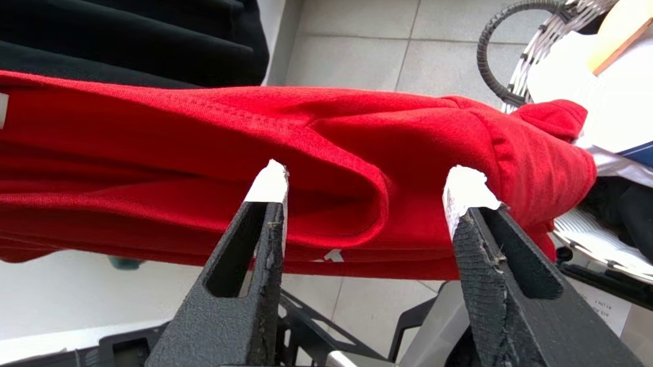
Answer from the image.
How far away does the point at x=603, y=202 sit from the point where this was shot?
0.459 m
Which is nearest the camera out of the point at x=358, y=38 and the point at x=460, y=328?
the point at x=460, y=328
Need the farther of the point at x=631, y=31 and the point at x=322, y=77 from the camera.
the point at x=322, y=77
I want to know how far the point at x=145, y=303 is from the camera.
1.524 m
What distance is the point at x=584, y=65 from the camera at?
0.453 m
